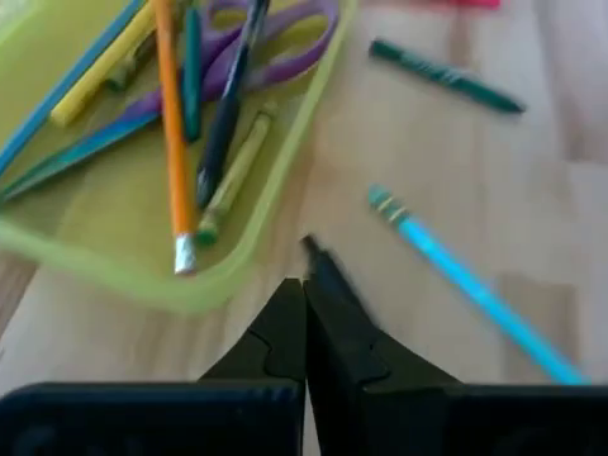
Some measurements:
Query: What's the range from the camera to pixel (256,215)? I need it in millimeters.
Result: 173 mm from the camera.
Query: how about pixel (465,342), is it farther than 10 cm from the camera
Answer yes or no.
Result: Yes
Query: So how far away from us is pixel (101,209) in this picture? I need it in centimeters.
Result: Pixel (101,209) sits about 16.9 cm away.
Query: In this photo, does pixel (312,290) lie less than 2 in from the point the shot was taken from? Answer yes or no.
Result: No
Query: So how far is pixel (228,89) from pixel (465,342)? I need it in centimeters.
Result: They're about 15.1 cm apart.
